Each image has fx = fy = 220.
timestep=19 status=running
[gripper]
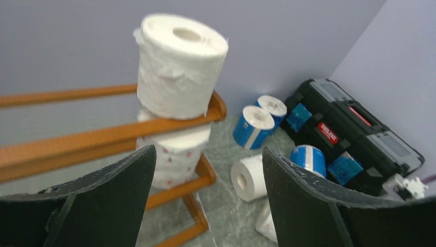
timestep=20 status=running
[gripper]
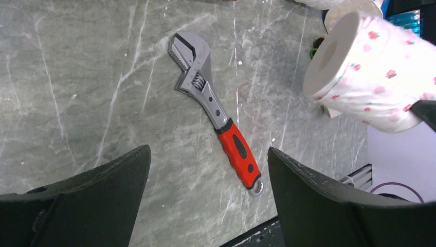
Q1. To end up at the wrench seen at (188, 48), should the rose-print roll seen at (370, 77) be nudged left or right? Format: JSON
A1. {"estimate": "left"}

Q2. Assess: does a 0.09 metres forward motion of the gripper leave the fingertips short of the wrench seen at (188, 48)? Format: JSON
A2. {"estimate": true}

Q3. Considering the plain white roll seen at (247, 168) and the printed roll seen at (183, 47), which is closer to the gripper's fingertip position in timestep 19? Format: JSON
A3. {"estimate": "printed roll"}

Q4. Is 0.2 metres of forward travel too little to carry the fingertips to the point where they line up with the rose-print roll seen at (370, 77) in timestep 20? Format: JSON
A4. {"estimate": false}

